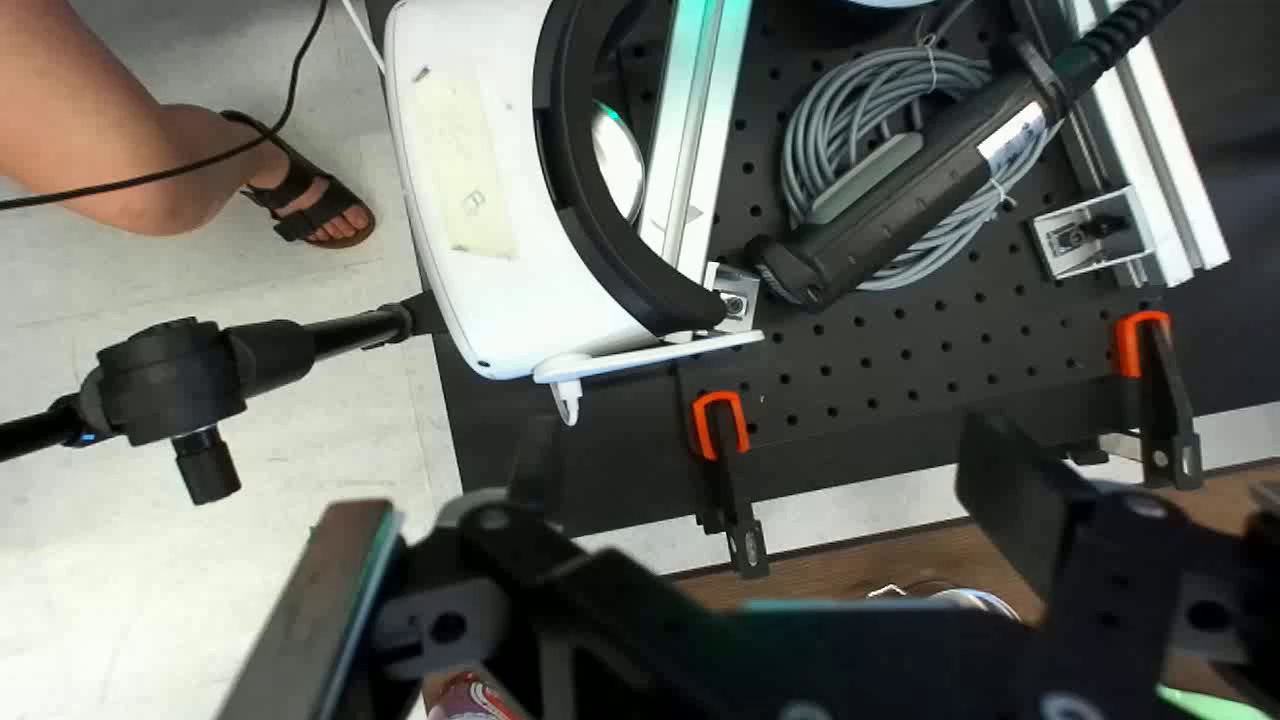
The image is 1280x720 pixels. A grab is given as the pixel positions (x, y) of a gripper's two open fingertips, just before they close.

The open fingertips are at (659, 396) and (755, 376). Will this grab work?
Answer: No

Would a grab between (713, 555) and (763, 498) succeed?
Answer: Yes

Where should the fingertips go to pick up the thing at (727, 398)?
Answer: [[699, 484], [757, 469]]

